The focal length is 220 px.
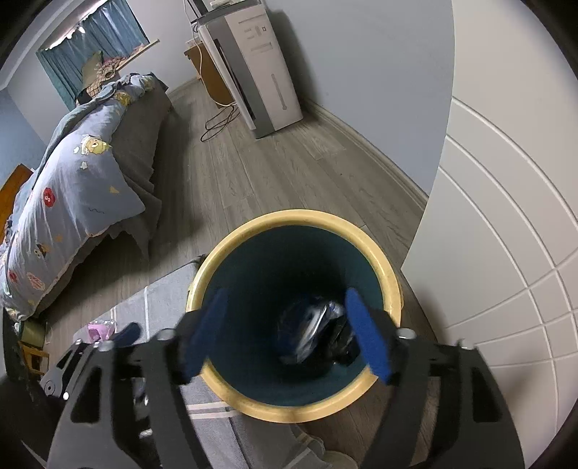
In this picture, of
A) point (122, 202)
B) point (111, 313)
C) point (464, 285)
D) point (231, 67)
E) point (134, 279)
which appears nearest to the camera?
point (464, 285)

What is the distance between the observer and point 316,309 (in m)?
0.392

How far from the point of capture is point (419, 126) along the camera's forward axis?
1.152ft

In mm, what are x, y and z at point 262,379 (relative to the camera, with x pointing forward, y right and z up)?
(269, -33, -203)

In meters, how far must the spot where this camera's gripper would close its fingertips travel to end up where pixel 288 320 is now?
0.321

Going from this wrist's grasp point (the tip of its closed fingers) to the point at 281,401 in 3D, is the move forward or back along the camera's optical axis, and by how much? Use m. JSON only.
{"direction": "forward", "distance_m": 0.072}

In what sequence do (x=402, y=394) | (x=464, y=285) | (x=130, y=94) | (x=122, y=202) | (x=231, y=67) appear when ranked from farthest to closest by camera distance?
1. (x=130, y=94)
2. (x=231, y=67)
3. (x=122, y=202)
4. (x=464, y=285)
5. (x=402, y=394)

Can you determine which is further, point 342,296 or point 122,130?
point 122,130

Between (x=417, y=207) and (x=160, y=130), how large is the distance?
1876mm

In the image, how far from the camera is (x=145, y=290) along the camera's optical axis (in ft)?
1.141

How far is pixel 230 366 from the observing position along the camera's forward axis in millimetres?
253

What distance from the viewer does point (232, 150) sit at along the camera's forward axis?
2.990 feet

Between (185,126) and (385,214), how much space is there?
4.661ft

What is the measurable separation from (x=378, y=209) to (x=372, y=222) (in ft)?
0.157

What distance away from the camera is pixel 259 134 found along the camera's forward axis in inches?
34.70

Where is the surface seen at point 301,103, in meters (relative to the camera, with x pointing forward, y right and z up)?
(0.894, 0.072, 0.612)

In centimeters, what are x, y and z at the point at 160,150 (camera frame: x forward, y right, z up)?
(122.9, -82.8, 56.7)

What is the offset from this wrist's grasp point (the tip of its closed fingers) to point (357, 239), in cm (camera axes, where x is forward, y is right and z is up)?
(11.9, 8.2, 3.3)

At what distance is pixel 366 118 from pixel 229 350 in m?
0.628

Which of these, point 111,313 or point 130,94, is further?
point 130,94

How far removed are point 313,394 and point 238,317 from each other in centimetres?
17.7

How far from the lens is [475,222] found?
0.170 meters

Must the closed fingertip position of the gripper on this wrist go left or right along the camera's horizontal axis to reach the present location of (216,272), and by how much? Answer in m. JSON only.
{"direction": "left", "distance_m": 0.096}

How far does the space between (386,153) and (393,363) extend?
1.949 feet

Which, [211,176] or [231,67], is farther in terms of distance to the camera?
[211,176]

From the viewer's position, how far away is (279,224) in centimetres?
29.9

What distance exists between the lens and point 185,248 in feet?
2.269
